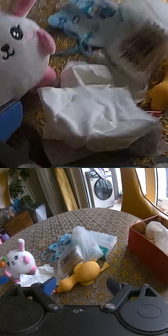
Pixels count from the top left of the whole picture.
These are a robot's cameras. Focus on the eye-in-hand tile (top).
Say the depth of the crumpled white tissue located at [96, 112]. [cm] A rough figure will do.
19 centimeters

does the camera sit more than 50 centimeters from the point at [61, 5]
Nope

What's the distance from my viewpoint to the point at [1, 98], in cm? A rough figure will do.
18 centimeters

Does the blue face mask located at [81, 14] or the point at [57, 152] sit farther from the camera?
The blue face mask located at [81, 14]

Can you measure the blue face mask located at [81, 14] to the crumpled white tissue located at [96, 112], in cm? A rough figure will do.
17 centimeters

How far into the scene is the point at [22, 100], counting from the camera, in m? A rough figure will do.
0.23 meters

